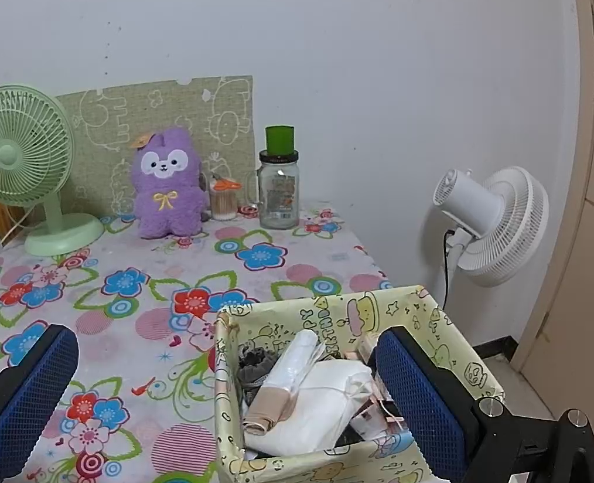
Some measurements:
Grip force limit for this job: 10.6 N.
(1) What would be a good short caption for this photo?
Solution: Robot gripper over a patterned storage bin
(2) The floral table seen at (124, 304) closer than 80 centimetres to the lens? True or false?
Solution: true
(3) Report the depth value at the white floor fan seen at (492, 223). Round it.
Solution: 74 centimetres
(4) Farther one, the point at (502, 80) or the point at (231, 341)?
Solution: the point at (502, 80)
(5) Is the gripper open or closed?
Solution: Wide open
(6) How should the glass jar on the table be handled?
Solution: Grip it gently but securely around the body and keep it upright, since glass can break.
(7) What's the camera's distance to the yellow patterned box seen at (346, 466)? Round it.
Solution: 19 centimetres
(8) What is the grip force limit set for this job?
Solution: 10.6 N
